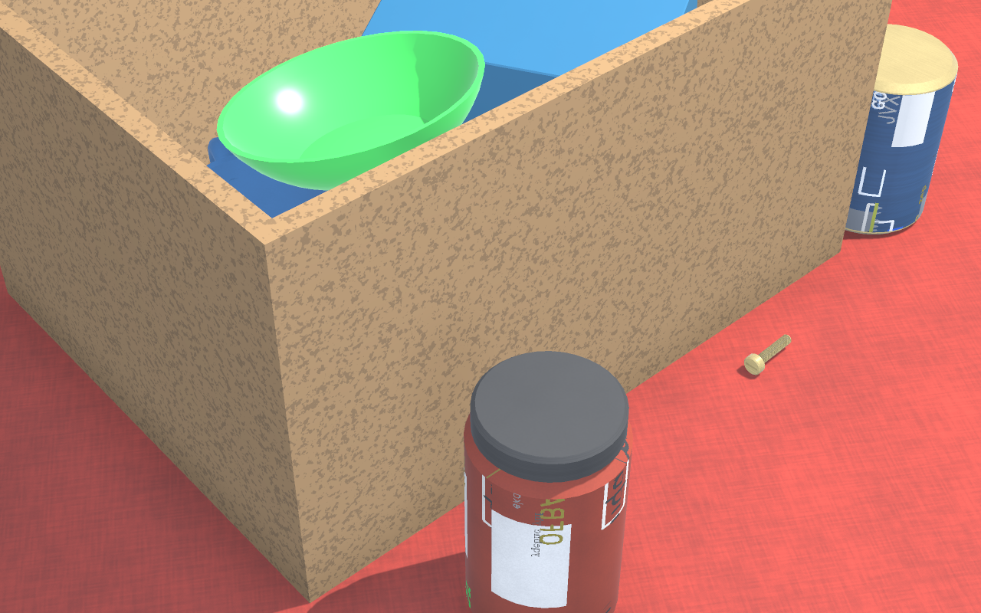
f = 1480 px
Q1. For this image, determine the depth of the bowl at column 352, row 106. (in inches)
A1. roughly 29.7 inches

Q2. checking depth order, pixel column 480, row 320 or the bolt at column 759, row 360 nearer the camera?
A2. pixel column 480, row 320

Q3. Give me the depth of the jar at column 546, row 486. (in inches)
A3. roughly 24.0 inches

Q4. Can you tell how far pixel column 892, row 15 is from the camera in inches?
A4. roughly 43.9 inches

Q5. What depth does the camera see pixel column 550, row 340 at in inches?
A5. roughly 28.8 inches

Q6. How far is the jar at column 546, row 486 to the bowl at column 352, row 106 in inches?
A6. roughly 9.7 inches

